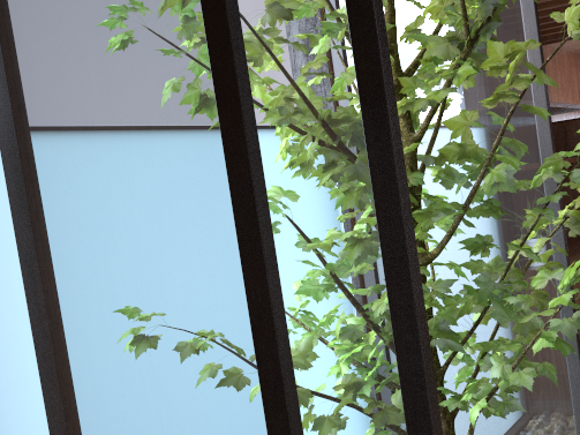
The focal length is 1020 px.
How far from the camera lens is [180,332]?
175cm

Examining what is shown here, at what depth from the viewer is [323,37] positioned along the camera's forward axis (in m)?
1.63

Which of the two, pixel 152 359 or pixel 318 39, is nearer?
pixel 318 39

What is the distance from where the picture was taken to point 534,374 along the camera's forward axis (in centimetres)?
231

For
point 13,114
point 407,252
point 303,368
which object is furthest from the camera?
point 13,114

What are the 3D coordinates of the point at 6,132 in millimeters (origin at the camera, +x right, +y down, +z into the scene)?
(-508, -151, 1882)

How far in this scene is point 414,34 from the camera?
2.64 m

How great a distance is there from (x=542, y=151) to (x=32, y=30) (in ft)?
6.95

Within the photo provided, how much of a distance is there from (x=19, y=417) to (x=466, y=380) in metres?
1.08

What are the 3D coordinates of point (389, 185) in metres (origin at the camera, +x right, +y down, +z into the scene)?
(0.15, -0.05, 1.59)

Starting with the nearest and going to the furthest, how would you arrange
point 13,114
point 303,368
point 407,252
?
point 407,252
point 303,368
point 13,114

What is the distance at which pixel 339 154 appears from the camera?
1.64 m

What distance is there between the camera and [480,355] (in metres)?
2.73

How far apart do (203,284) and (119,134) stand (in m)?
0.30

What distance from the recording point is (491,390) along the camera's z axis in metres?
2.49

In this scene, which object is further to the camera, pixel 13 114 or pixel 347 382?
pixel 13 114

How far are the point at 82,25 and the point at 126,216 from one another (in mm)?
331

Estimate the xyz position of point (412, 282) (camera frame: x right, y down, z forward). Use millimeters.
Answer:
(190, 101, 1580)

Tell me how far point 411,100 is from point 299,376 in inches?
47.4

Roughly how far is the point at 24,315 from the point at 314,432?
23.3 inches

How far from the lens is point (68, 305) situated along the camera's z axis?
1853 mm

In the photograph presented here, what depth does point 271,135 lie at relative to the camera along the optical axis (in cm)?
169
